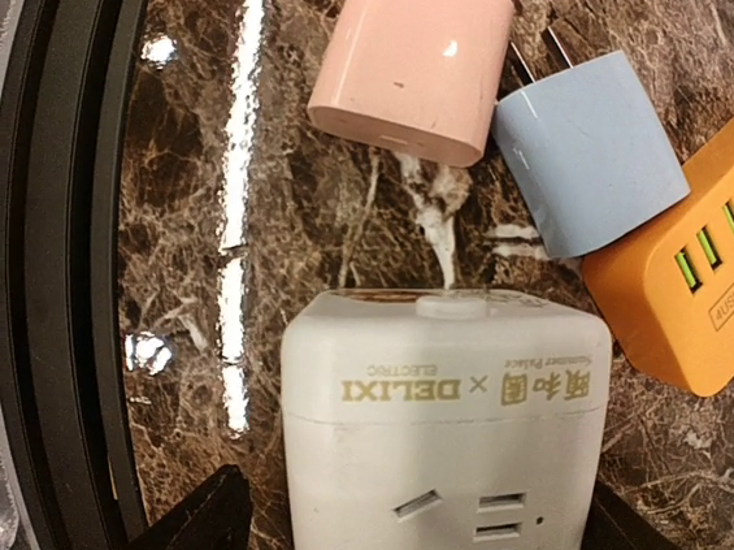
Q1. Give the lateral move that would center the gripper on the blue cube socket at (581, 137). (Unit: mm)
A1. 41 millimetres right.

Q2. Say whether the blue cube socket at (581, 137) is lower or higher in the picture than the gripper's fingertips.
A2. Higher.

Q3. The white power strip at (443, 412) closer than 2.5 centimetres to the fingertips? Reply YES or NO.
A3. NO.

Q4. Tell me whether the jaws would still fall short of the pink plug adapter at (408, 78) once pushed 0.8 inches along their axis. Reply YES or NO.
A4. YES.

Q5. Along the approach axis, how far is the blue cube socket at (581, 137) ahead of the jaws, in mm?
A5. 37 millimetres.

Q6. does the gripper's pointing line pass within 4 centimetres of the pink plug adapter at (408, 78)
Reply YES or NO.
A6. NO.

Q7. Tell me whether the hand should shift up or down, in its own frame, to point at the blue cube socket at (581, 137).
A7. Up.

